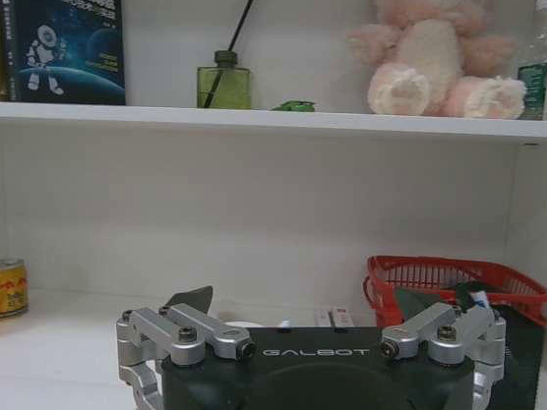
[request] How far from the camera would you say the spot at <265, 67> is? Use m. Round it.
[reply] 0.69
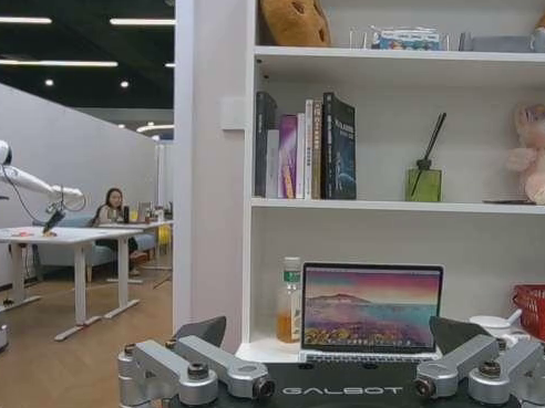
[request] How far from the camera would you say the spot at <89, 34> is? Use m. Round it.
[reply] 6.24
